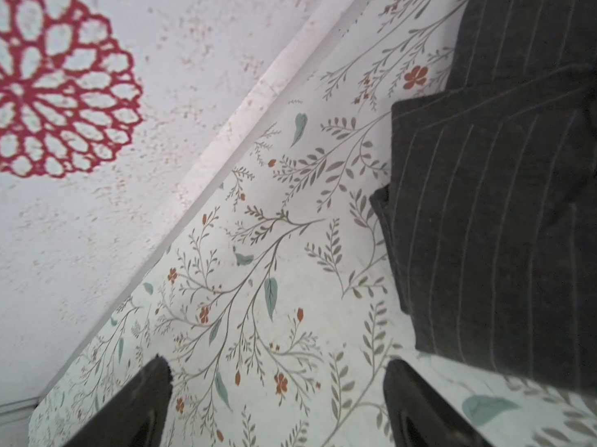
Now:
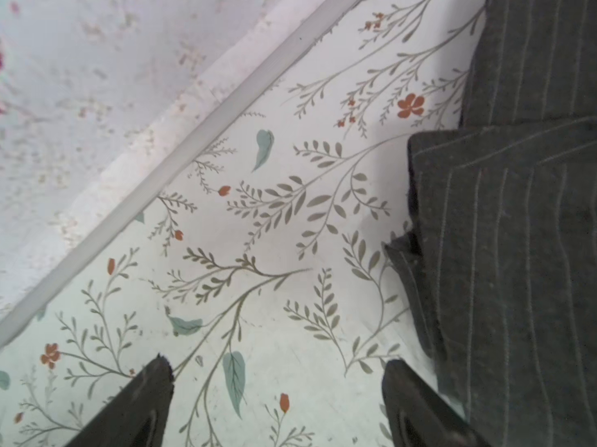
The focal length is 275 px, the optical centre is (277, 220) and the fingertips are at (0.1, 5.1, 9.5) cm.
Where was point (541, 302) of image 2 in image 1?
[475, 235]
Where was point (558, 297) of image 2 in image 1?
[491, 231]
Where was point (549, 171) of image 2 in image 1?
[516, 123]
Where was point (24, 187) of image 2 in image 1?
[157, 167]
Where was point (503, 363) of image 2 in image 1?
[429, 279]
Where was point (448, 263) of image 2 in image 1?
[401, 204]
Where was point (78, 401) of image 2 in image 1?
[185, 304]
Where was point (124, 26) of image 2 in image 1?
[205, 54]
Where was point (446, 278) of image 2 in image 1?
[398, 216]
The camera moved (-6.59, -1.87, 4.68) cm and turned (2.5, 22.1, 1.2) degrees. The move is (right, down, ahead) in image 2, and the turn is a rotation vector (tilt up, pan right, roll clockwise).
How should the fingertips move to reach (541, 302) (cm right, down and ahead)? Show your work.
In image 1: (475, 235)
Lens distortion: small
Without the rotation = (475, 235) rotated by (-2.5, -22.1, -1.2) degrees = (344, 241)
Parallax in x = 344 - 541 = -197 px
Pixels from centre = 344 - 277 = 67 px
Depth = (focal length * move right - pixels from centre * move ahead) / parallax = (275 * (-6.59) - 67 * 4.68) / (-197) = (-1812.25 - 313.56) / (-197) = -2125.81 / (-197) = 10.8 cm
Right of the camera: about 10.4 cm
Down from the camera: about 3.0 cm
Offset = (right, down, depth) - fingertips = (10.4, 3.0, 10.8) - (0.1, 5.1, 9.5) = (10.3, -2.1, 1.3) cm
Between the fingers? no
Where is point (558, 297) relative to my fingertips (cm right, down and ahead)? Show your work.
In image 1: (491, 231)
Lens distortion: small
Without the rotation = (491, 231) rotated by (-2.5, -22.1, -1.2) degrees = (355, 237)
Parallax in x = 355 - 558 = -203 px
Pixels from centre = 355 - 277 = 78 px
Depth = (focal length * move right - pixels from centre * move ahead) / parallax = (275 * (-6.59) - 78 * 4.68) / (-203) = (-1812.25 - 365.04) / (-203) = -2177.29 / (-203) = 10.7 cm
Right of the camera: about 11.0 cm
Down from the camera: about 2.8 cm
Offset = (right, down, depth) - fingertips = (11.0, 2.8, 10.7) - (0.1, 5.1, 9.5) = (10.9, -2.3, 1.2) cm
Between the fingers? no
